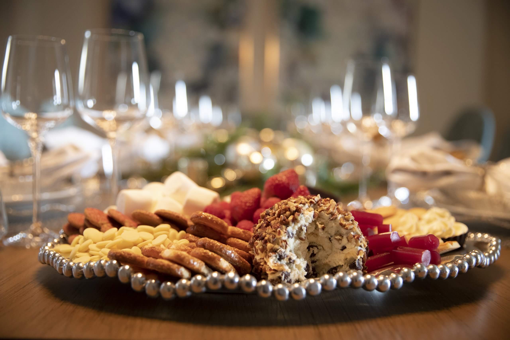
**How much distance separates the camera from the chocolate chip cheese ball @ column 306, row 240 (inches)?**
23.1 inches.

**How wide should I open the fingers to get around the chocolate chip cheese ball @ column 306, row 240 (inches)?**
3.8 inches.

**Tell me if the stemmed glass in background @ column 113, row 87 would slide into a 5.9 inches opening without touching the sides. Yes or no?**
Yes.

**Could you tell me whether the red licorice candy @ column 410, row 255 would fit into a gap 1 inch wide? Yes or no?**
Yes.

